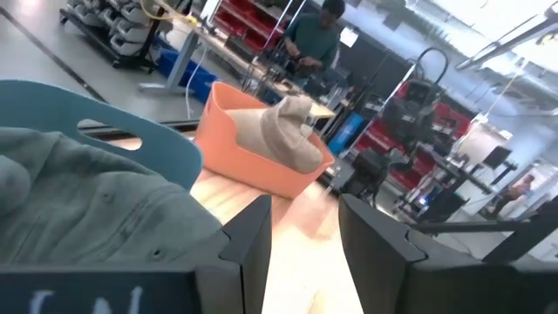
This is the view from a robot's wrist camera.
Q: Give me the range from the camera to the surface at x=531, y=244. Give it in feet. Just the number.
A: 2.1
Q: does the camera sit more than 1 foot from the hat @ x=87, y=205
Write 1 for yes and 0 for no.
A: 0
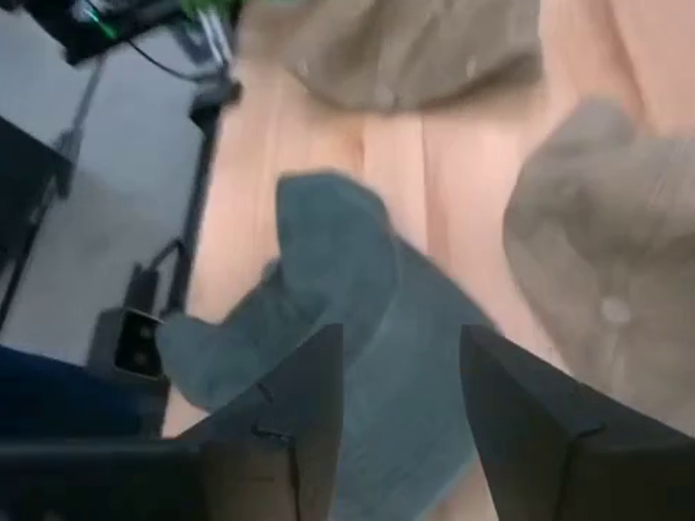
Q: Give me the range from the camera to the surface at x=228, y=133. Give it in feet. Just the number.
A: 1.4
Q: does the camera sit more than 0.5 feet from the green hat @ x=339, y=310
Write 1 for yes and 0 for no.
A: 1
